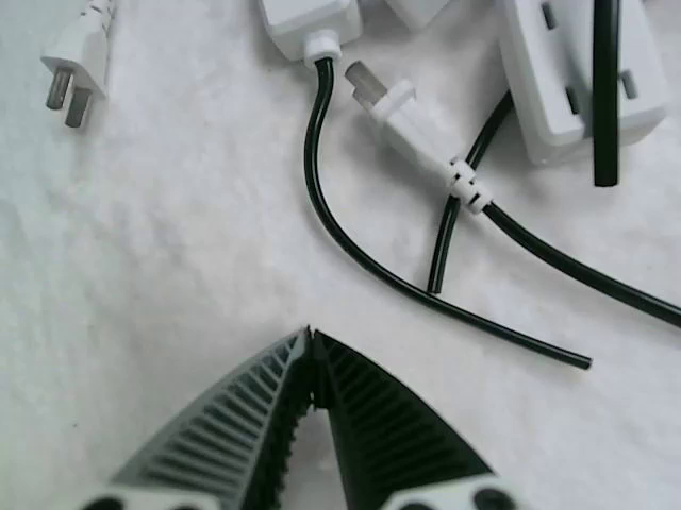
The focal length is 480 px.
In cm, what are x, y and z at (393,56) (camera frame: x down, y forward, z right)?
(-5.2, 13.2, 1.7)

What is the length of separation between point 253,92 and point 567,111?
0.276ft

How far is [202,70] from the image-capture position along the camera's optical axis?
0.148 m

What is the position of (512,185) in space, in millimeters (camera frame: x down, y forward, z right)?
(-16, 123, 46)

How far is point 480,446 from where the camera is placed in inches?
4.77

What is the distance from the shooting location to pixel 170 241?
14.7 centimetres

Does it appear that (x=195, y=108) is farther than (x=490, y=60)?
Yes

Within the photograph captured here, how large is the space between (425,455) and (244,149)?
9.6 cm

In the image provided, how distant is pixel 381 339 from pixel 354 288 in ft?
0.050

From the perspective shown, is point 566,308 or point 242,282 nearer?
point 566,308

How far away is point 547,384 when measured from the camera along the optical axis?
0.118m

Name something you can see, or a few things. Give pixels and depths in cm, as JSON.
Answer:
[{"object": "socket", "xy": [580, 75], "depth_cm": 10.6}, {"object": "plug", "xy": [397, 103], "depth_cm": 12.5}]

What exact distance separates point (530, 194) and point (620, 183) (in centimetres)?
2.0

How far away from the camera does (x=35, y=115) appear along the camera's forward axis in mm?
163

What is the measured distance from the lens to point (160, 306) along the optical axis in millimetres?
146

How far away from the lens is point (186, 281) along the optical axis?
14.4cm

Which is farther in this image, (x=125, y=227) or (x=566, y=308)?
(x=125, y=227)

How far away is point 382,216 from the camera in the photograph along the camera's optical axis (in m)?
0.130
